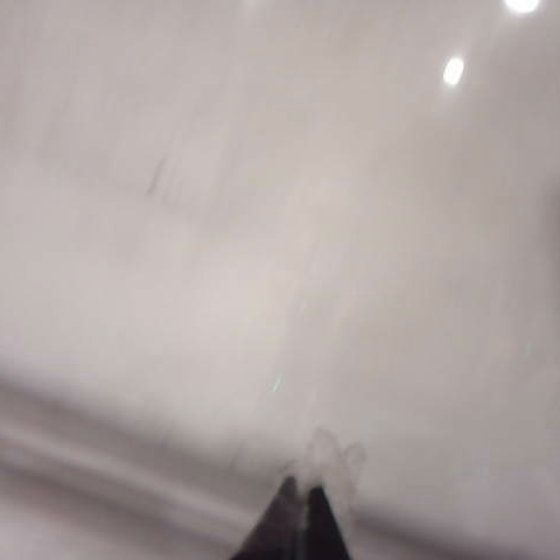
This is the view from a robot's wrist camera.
As shown by the wrist cam, the gripper reaches the whiteboard at (317, 233) in aim by moving up.
The approach depth from the fingertips to the ledge at (84, 460) is about 12cm.
In the left-right direction, the ledge at (84, 460) is displaced from the claw by 18cm to the left.
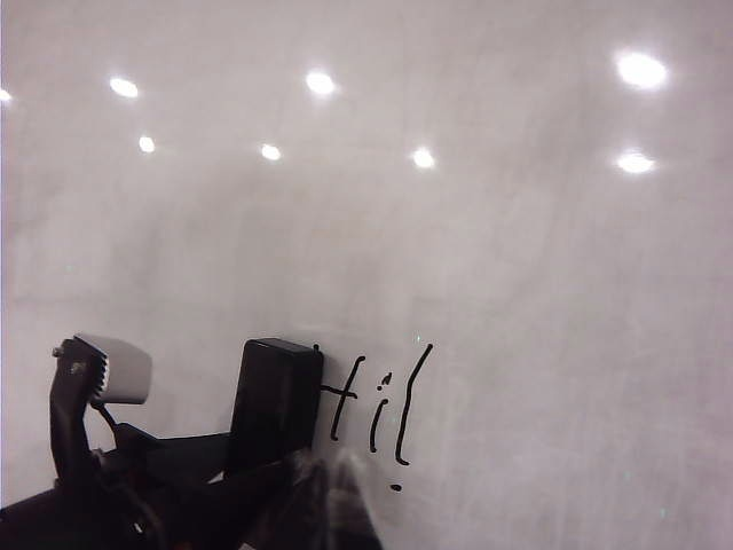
The approach depth from the fingertips to the strokes at (376, 418) is about 17cm.
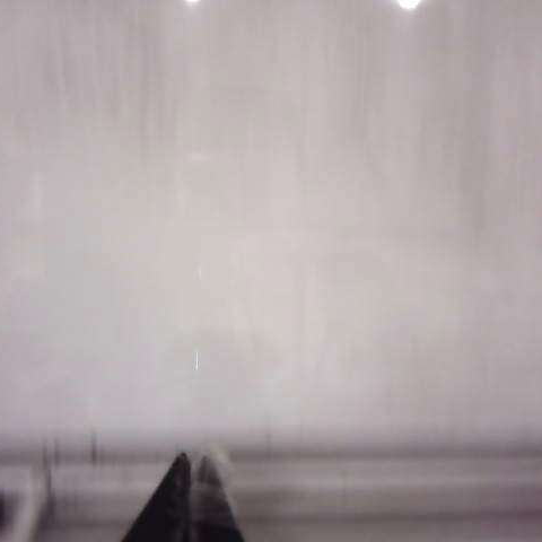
The approach depth from the fingertips to the silver-grey ledge at (376, 487) is about 20cm.
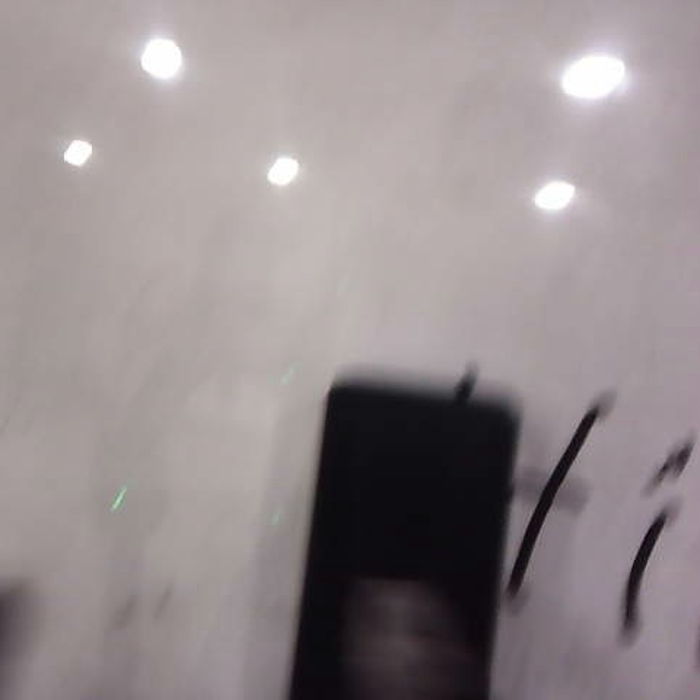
The approach depth from the fingertips to the whiteboard at (70, 293) is about 14cm.
